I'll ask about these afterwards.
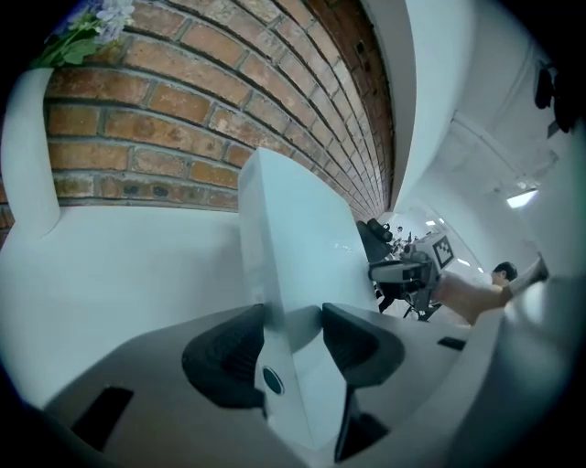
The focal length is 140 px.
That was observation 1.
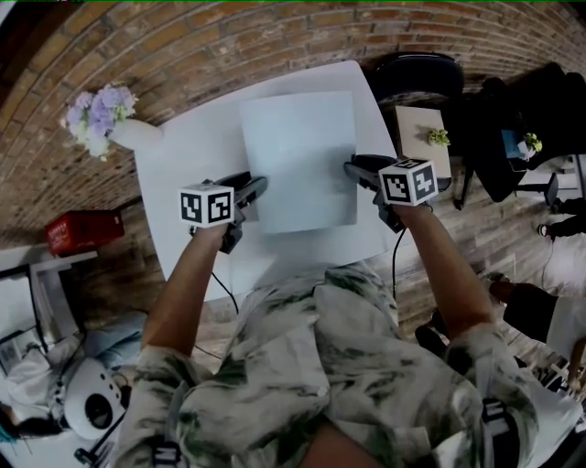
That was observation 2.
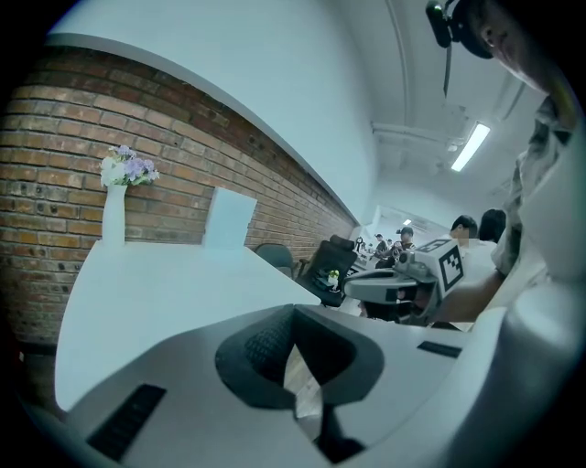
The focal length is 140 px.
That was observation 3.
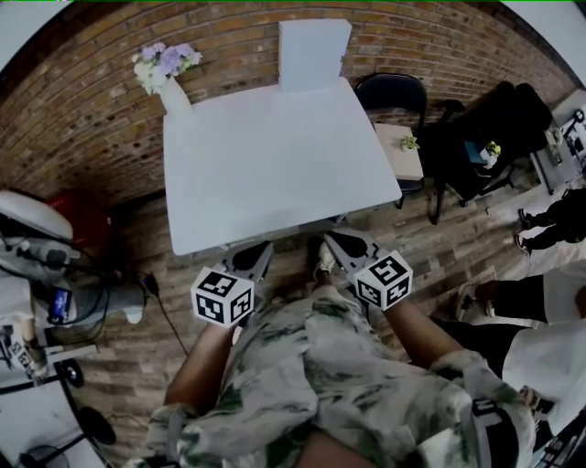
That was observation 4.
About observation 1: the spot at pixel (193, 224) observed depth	27.6 cm
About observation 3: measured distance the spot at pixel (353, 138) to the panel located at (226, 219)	166.4 cm
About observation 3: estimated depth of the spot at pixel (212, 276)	47.8 cm
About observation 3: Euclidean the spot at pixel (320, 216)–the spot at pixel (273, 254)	87.8 cm
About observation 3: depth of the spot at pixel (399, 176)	293.9 cm
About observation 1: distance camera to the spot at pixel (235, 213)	40.0 cm
